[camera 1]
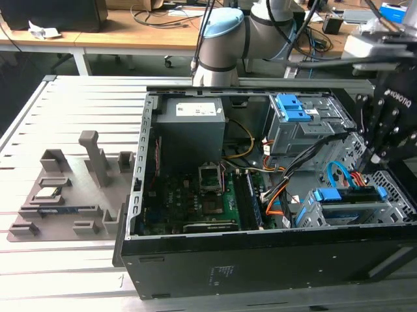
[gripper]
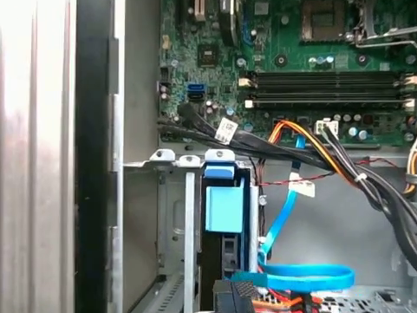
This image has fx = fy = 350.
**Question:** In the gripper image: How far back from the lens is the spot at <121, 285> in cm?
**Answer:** 19.8 centimeters

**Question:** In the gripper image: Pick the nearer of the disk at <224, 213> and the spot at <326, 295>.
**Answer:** The disk at <224, 213>

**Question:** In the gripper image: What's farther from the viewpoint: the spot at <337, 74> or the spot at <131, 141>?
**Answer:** The spot at <337, 74>

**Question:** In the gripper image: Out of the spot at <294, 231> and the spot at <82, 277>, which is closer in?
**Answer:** The spot at <82, 277>

